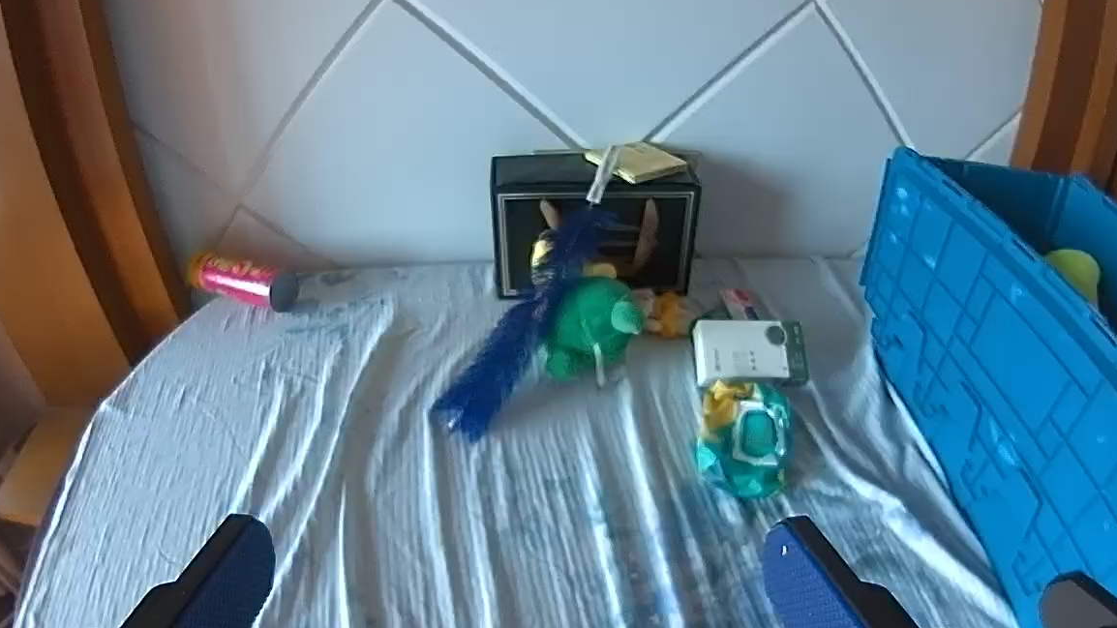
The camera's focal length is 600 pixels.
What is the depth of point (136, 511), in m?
0.58
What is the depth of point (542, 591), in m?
0.52
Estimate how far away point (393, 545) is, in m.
0.56
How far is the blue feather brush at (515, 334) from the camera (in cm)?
74.3
